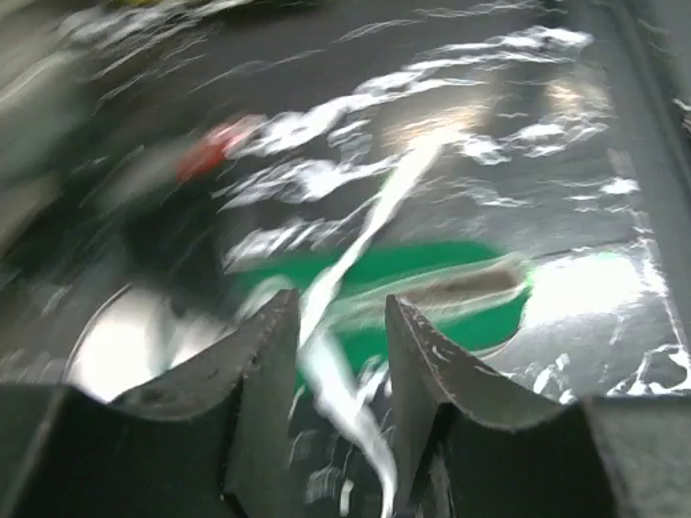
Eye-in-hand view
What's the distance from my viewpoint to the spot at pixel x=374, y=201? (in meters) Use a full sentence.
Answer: Relative to the camera, the spot at pixel x=374, y=201 sits at a depth of 0.327 m.
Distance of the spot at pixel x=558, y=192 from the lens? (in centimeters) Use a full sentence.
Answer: The spot at pixel x=558, y=192 appears at a camera distance of 30.7 cm.
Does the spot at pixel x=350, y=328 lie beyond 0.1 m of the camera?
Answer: yes
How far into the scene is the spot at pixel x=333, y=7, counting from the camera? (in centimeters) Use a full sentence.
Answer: The distance from the camera to the spot at pixel x=333, y=7 is 36.3 cm.
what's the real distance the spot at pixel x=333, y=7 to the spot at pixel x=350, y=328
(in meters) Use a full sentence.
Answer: A straight line from the spot at pixel x=333, y=7 to the spot at pixel x=350, y=328 would be 0.239 m long.
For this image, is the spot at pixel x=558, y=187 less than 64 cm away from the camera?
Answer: yes
